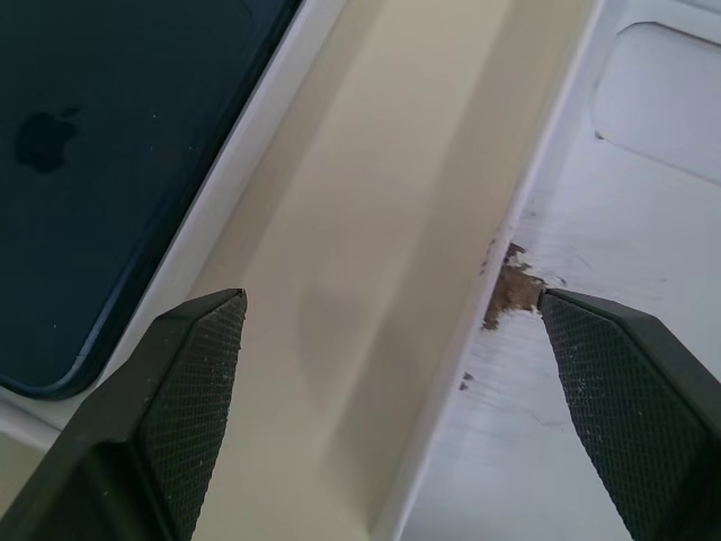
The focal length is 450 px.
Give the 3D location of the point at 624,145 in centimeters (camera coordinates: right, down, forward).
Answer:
(8.2, -3.8, 13.3)

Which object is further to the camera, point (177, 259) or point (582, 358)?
point (177, 259)

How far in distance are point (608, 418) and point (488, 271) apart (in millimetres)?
56

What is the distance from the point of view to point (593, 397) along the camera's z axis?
0.081 metres

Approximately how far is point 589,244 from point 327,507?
10.5cm

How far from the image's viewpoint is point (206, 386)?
0.254 ft

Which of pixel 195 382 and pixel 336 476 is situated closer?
pixel 195 382

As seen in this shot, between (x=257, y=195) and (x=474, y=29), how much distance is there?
3.55 inches

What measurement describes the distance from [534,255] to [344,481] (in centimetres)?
8.3

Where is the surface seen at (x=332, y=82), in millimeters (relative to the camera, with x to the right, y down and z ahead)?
(-7, -60, 142)

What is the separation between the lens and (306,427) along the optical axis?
123 millimetres

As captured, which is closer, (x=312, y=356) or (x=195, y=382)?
(x=195, y=382)

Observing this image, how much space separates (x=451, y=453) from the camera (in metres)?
0.118

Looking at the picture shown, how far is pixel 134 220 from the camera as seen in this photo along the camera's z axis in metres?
0.110

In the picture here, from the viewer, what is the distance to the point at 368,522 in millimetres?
119

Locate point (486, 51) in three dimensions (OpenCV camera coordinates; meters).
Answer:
(0.043, -0.072, 0.144)

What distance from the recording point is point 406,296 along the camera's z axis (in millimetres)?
131

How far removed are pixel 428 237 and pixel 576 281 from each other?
4.4 cm

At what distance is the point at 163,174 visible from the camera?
112mm

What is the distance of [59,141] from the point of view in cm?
11.4

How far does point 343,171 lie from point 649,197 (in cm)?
9.2
